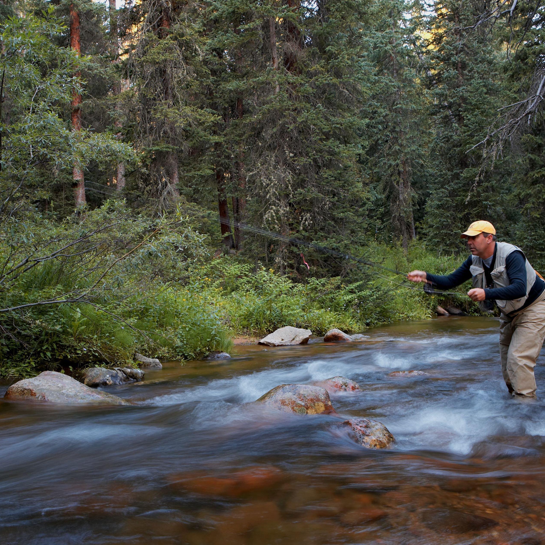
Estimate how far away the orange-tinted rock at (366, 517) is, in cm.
301.2
